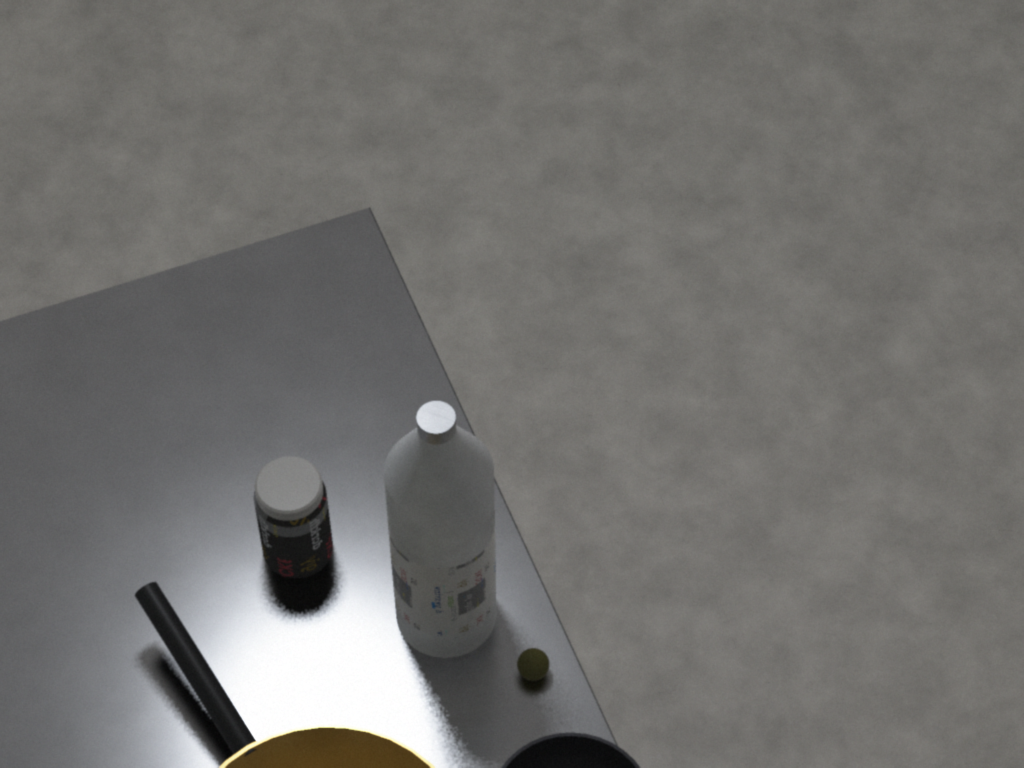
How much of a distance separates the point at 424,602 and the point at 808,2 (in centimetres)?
167.3

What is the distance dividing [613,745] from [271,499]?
0.355 meters

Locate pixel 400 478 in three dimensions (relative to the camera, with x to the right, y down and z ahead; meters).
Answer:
(-0.088, 0.074, 1.919)

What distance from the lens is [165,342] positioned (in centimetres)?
230.0

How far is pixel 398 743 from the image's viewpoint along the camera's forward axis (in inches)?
79.38

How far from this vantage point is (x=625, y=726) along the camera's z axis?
2826 mm

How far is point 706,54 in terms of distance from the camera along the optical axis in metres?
3.407

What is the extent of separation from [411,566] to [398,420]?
11.04 inches

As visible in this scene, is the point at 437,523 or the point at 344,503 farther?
the point at 344,503

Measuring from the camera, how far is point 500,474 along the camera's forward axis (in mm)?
3020

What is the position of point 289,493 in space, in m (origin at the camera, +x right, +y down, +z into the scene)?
(-0.189, 0.093, 2.073)

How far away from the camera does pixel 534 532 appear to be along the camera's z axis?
2973 millimetres

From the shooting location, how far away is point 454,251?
10.547ft

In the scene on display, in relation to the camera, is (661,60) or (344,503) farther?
(661,60)

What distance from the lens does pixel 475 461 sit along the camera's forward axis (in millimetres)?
1919

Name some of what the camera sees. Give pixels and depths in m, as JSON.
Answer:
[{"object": "jar", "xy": [293, 517], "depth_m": 2.070}, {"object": "bottle", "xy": [442, 535], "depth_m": 1.940}]

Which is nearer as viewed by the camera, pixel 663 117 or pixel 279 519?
pixel 279 519

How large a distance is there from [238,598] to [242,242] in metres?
1.148
